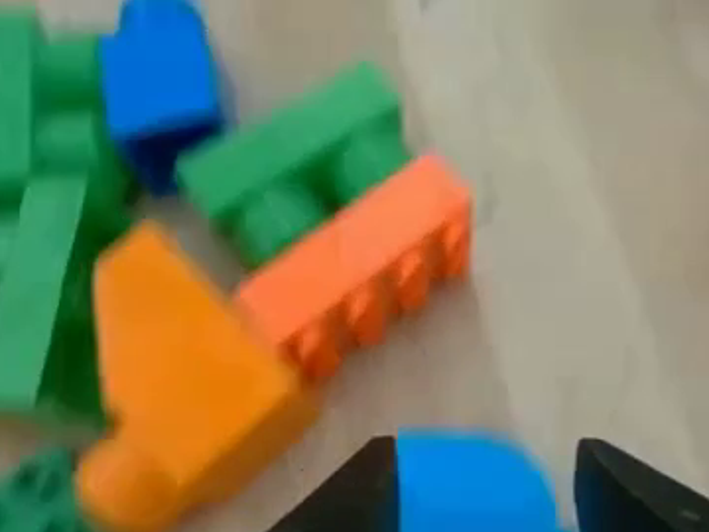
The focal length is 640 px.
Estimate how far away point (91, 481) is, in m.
0.144
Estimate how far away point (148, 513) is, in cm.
14.8
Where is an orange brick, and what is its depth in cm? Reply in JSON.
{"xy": [322, 300], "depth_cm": 15.5}
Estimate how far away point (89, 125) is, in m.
0.178
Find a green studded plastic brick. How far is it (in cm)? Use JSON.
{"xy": [278, 174], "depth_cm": 16.7}
